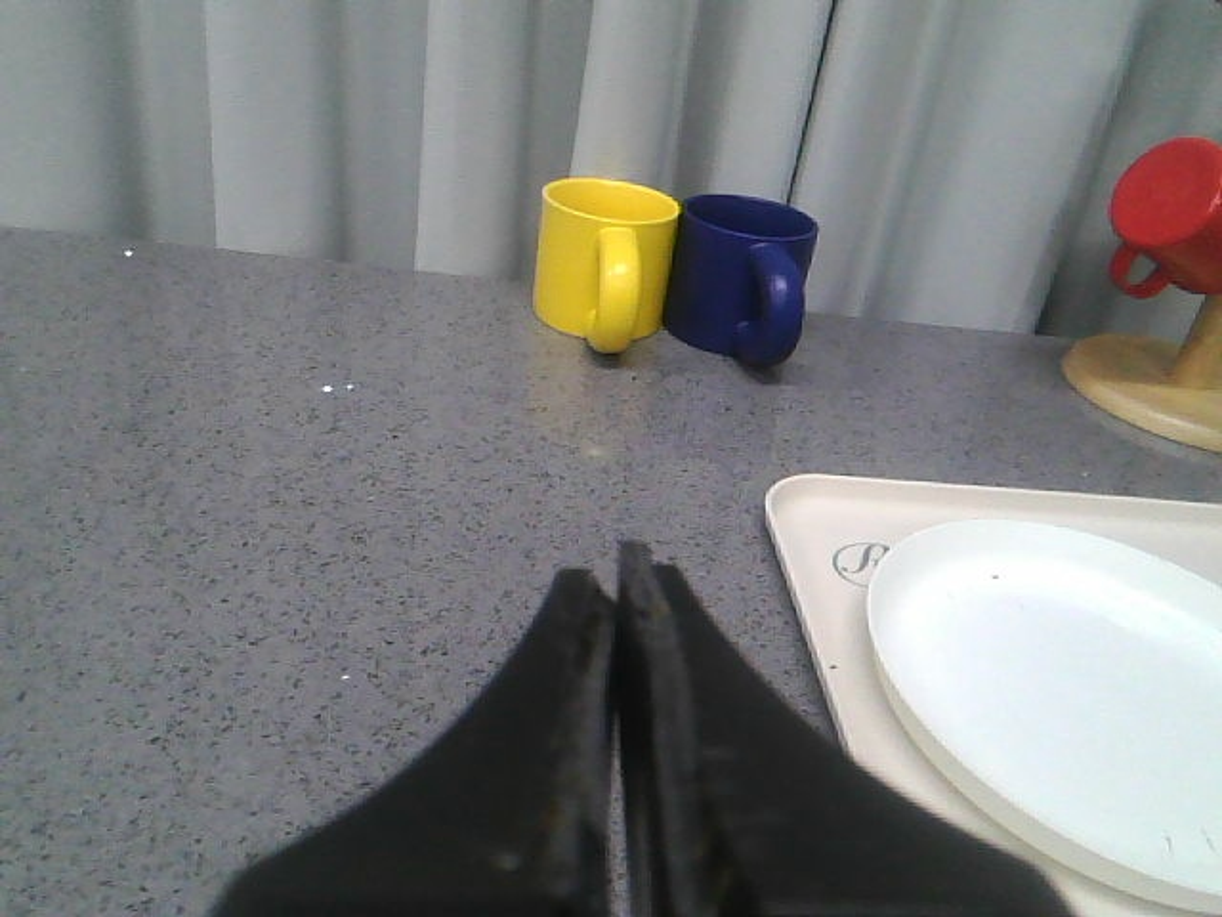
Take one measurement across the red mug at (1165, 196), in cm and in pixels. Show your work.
Physical size ~ 8.3 cm
Edges: (1165, 142), (1165, 285)
Size in the image = 285 - 142 = 143 px
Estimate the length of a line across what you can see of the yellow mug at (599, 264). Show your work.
Physical size ~ 8.4 cm
Edges: (536, 254), (666, 275)
Size in the image = sqrt((666 - 536)**2 + (275 - 254)**2) = 132 px
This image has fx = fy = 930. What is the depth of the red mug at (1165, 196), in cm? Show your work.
Depth = focal length * physical size / size in the image = 930 * 8.3 / 143 = 54.0 cm
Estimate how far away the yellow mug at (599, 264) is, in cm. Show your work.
Depth = focal length * physical size / size in the image = 930 * 8.4 / 132 = 59.2 cm
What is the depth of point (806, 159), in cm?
63.3
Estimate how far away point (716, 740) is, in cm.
7.6
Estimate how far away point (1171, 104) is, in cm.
63.7
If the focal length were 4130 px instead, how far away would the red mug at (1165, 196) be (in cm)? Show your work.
Depth = focal length * physical size / size in the image = 4130 * 8.3 / 143 = 239.7 cm
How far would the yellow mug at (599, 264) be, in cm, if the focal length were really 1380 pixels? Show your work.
Depth = focal length * physical size / size in the image = 1380 * 8.4 / 132 = 87.8 cm
